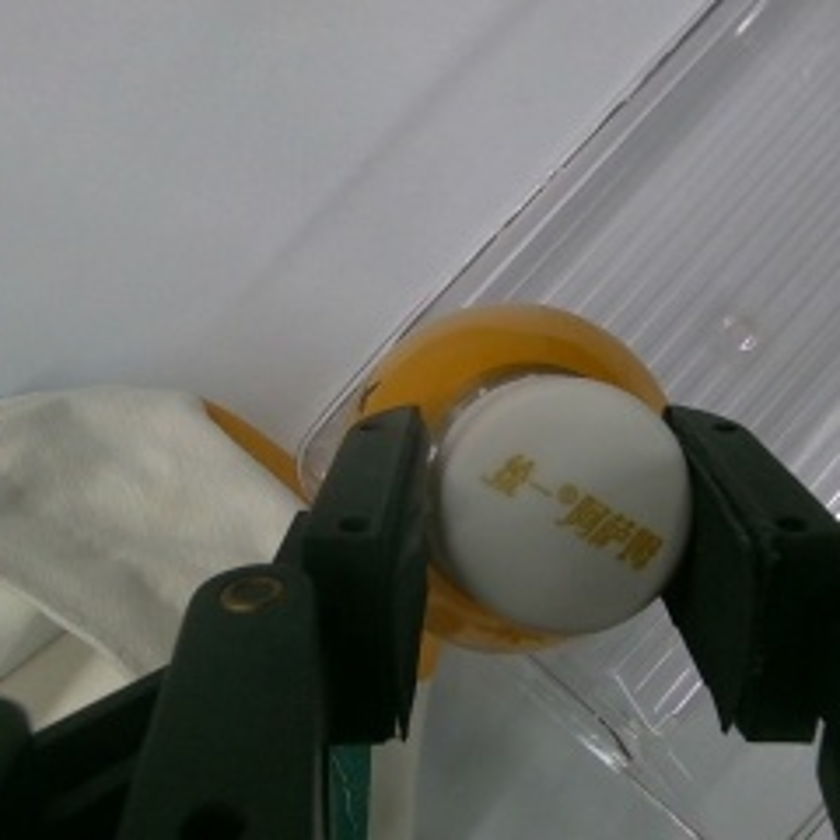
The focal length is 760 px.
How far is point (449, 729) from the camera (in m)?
0.249
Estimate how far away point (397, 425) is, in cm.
9.7
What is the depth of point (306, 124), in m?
0.246
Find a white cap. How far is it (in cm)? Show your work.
Location: (561, 505)
Endpoints: (563, 376), (563, 635)
Span in pixels = 635 - 376 = 259 px
Real span: about 3.1 cm
Depth = focal length * real span / span in pixels = 760 * 3.1 / 259 = 9.1 cm
